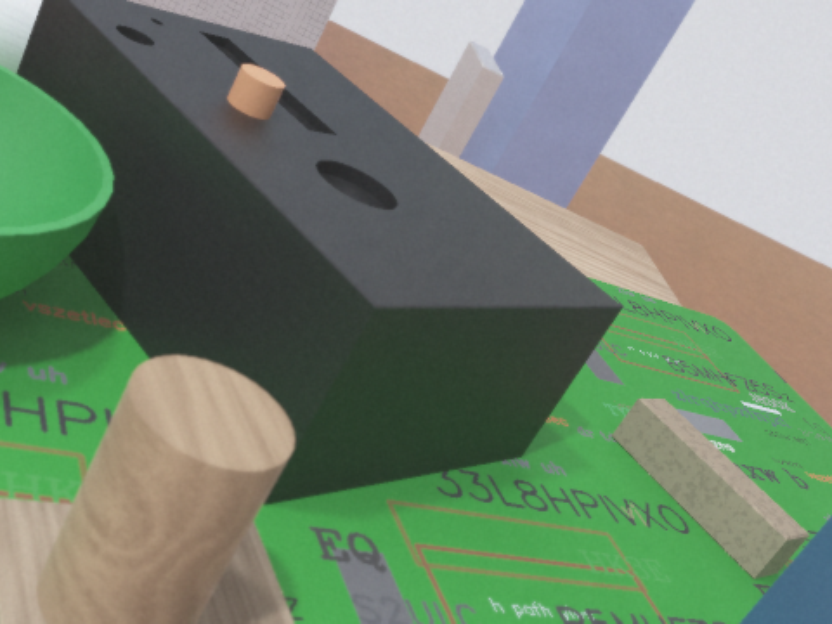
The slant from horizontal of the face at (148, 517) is 90 degrees.
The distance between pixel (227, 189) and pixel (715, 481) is 22 centimeters.
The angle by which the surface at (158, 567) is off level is 90 degrees.
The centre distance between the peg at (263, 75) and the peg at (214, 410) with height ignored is 17 centimeters.
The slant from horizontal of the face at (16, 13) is 76 degrees.
